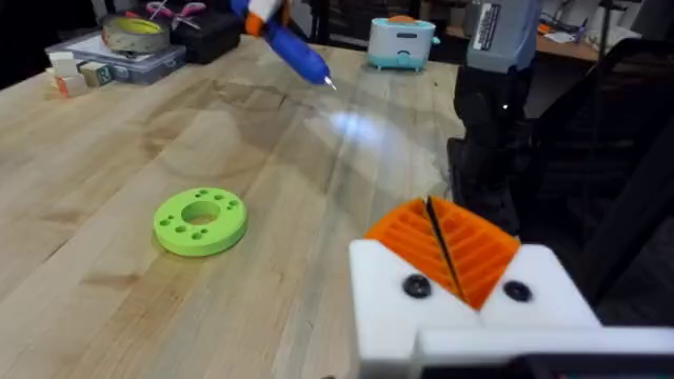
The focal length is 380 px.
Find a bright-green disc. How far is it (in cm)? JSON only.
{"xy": [200, 217], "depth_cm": 40.3}
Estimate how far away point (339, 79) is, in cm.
75.6
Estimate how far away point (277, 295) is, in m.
0.336
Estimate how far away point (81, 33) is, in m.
2.052
